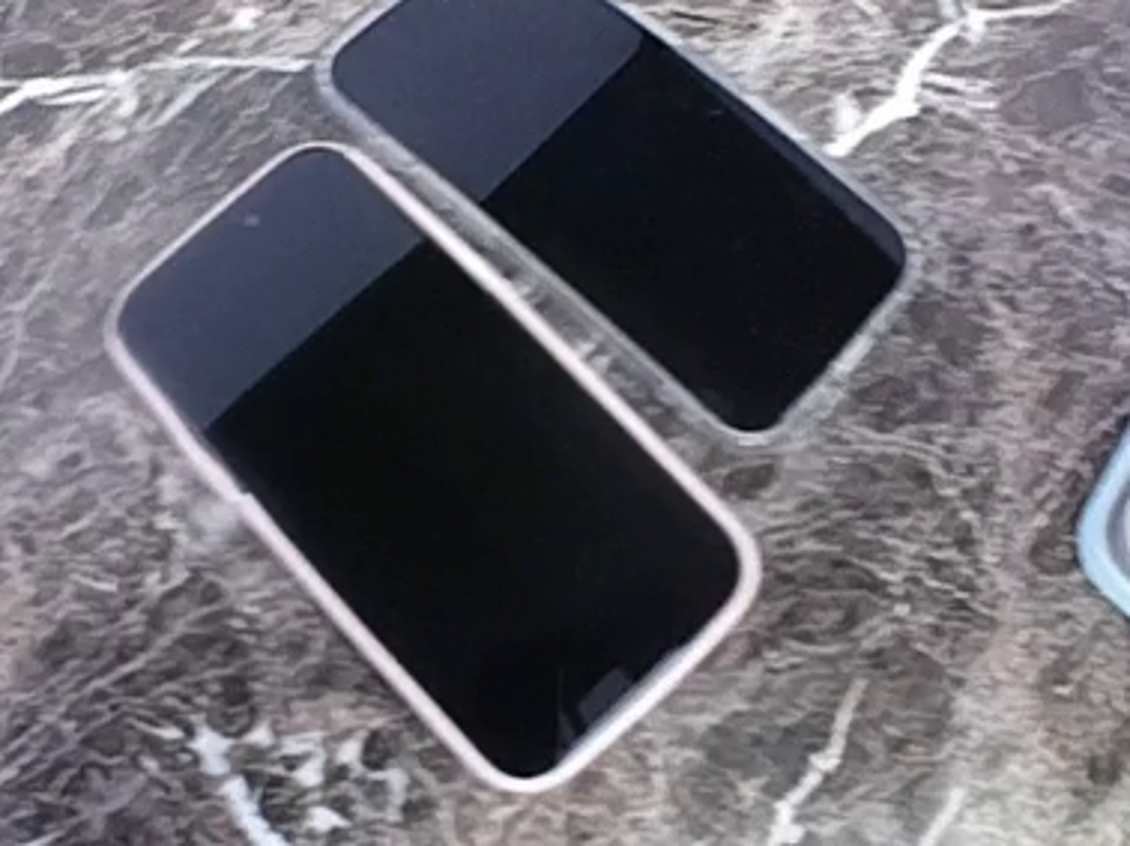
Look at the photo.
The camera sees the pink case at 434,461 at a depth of 21.9 centimeters.
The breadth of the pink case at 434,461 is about 7.6 centimeters.
